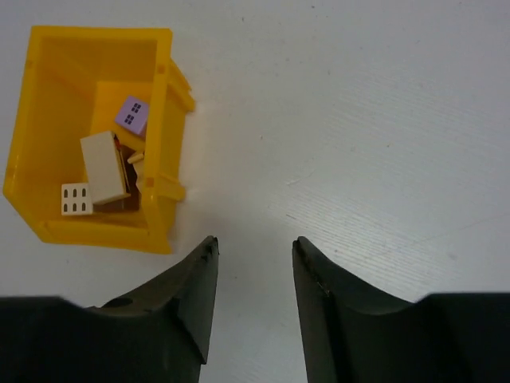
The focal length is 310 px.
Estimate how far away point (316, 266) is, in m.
0.104
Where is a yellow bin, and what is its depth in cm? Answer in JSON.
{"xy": [82, 71], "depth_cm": 30.0}
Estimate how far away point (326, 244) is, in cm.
28.9
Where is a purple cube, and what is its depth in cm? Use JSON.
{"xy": [131, 117], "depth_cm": 29.8}
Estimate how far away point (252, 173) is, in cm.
30.2
